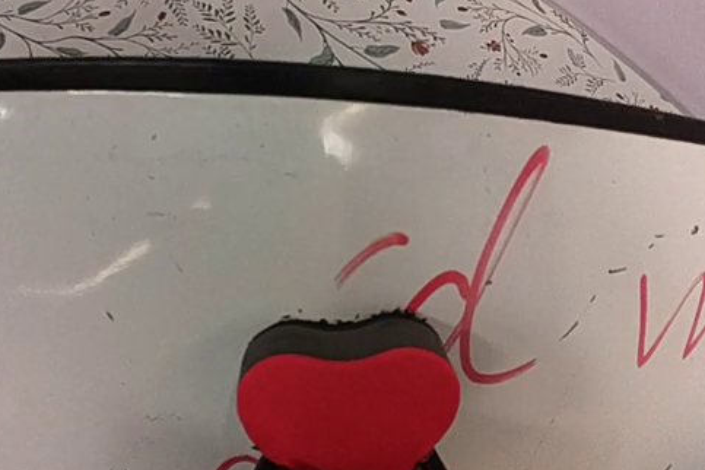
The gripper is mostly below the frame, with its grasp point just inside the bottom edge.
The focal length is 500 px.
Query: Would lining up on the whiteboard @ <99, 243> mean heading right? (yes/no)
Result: no
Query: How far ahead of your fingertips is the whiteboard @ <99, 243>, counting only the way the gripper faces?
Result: 0.9 cm or so.
